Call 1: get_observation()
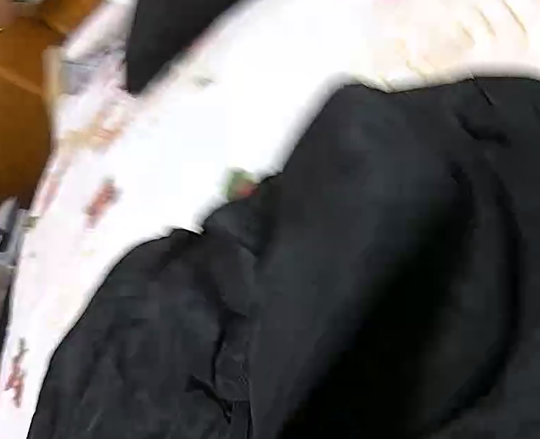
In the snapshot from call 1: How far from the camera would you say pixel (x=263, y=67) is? It's 503 millimeters away.
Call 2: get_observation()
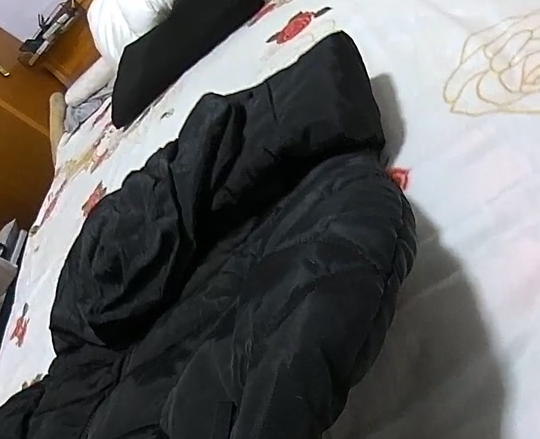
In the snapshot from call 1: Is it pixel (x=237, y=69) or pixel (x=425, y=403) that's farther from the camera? Pixel (x=237, y=69) is farther.
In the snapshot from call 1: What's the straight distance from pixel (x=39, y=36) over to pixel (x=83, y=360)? It comes to 1621 millimeters.
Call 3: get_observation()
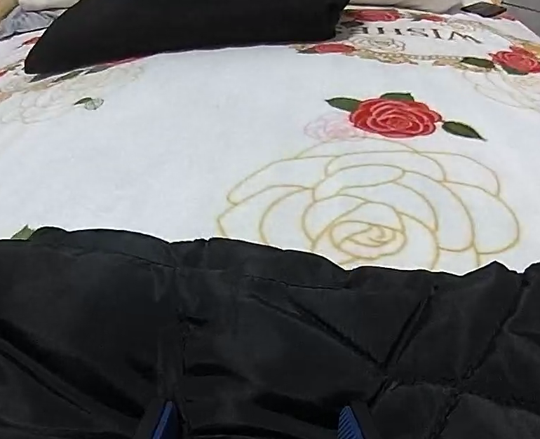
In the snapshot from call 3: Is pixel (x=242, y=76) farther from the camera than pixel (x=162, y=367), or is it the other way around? It would be pixel (x=242, y=76).
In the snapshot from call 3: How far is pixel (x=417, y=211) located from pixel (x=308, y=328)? The distance is about 158 millimeters.
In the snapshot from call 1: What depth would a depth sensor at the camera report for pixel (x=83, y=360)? Looks like 250 millimeters.
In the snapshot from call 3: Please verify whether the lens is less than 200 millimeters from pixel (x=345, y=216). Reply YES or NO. NO
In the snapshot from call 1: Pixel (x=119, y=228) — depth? I'd estimate 563 millimeters.
